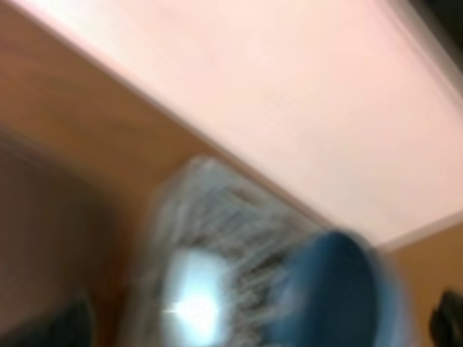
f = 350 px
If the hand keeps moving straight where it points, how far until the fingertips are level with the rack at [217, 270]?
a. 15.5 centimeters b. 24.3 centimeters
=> b
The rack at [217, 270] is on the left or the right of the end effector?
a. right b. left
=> b
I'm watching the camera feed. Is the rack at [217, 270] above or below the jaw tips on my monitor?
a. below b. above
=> b
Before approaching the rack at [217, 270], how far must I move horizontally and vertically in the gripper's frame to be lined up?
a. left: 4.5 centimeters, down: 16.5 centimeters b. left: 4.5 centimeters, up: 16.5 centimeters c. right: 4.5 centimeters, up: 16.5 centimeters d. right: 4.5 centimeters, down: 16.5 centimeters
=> a
